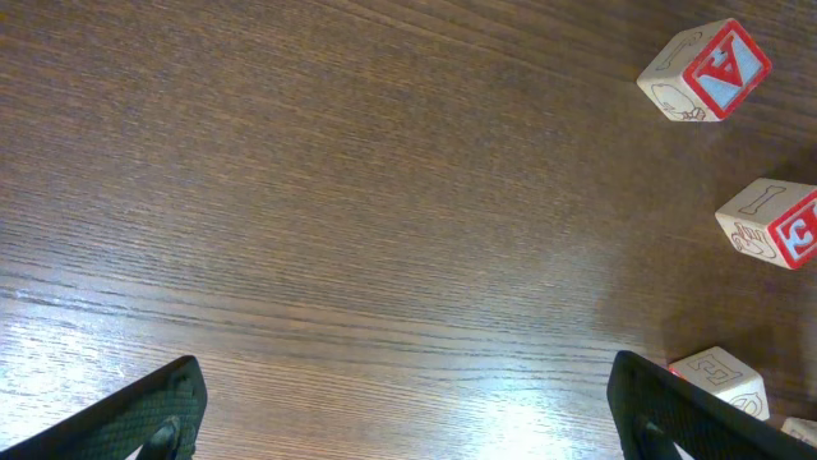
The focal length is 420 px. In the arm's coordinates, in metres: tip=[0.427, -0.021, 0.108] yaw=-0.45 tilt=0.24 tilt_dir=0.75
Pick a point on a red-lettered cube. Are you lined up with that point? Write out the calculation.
Red-lettered cube: at (702, 76)
Where the gripper would land: (387, 244)
Error right in the picture: about 0.129 m
Error up in the picture: about 0.079 m
Picture right, in the arm's axes = (cos(yaw), sin(yaw)) = (cos(-0.45), sin(-0.45)) = (0.900, -0.435)
Picture up, in the arm's axes = (-sin(yaw), cos(yaw)) = (0.435, 0.900)
Move = error right * picture right + error up * picture up = 0.129 * (0.900, -0.435) + 0.079 * (0.435, 0.900) = (0.150, 0.015) m
Target = tip + move = (0.427, -0.021) + (0.150, 0.015) = (0.577, -0.006) m
Length of the move = sqrt(0.150^2 + 0.015^2) = 0.151 m
Lined up (within 0.02 m)? 0.151 >= 0.02, so no
